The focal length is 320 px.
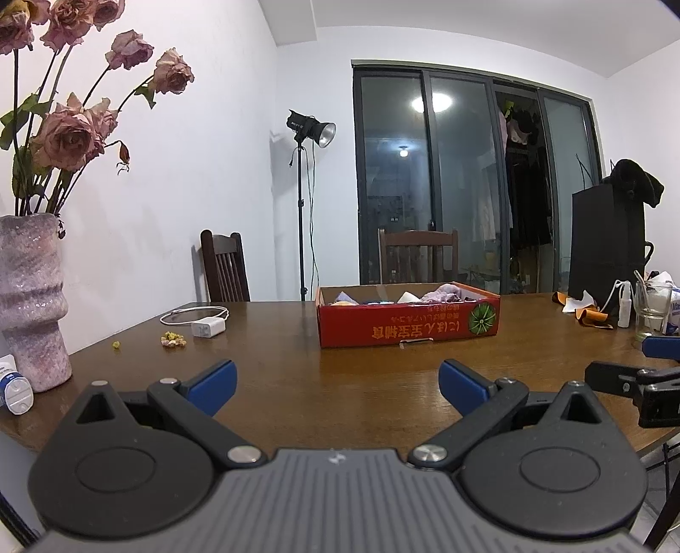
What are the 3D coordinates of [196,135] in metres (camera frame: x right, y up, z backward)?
(-0.518, 0.547, -0.993)

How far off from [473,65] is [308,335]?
105.39 inches

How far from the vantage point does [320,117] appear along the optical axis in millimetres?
2135

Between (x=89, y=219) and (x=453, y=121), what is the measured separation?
8.337 ft

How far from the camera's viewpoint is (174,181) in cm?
87.0

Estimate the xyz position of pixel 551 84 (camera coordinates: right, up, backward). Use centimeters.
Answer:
(195.4, 183.0, -199.1)

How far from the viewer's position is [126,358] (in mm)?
449

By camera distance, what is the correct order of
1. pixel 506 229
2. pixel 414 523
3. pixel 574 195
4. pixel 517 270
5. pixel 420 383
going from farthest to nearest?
pixel 517 270 → pixel 506 229 → pixel 574 195 → pixel 420 383 → pixel 414 523

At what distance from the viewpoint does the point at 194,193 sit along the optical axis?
3.330 feet

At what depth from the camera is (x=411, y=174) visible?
231.1 cm

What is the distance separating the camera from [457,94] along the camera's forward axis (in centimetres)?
216.8

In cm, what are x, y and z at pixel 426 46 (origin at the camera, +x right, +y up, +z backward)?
(72.6, 196.8, -201.3)

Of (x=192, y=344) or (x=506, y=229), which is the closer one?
(x=192, y=344)

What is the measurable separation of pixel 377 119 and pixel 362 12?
3.145 feet

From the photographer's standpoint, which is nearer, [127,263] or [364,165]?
[127,263]

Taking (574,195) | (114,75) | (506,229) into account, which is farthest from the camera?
(506,229)

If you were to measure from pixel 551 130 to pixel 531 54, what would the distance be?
788 mm

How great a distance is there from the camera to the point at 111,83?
489mm

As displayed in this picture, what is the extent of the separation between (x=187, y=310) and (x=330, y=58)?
7.403 ft

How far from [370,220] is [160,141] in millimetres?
1781

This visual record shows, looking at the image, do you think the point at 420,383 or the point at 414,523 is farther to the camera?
the point at 420,383

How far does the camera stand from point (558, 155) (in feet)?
7.051

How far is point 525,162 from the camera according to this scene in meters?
2.920
